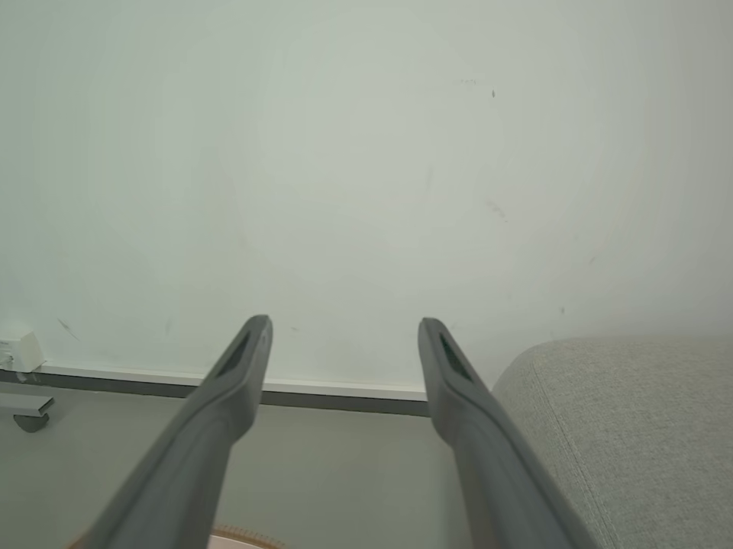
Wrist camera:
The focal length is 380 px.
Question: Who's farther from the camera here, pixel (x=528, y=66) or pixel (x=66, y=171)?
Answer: Pixel (x=66, y=171)

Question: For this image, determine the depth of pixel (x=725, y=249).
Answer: About 572mm

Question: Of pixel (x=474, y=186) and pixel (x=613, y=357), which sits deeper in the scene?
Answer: Pixel (x=474, y=186)

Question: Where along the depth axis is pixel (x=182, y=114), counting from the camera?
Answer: About 593mm

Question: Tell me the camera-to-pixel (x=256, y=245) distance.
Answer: About 662mm

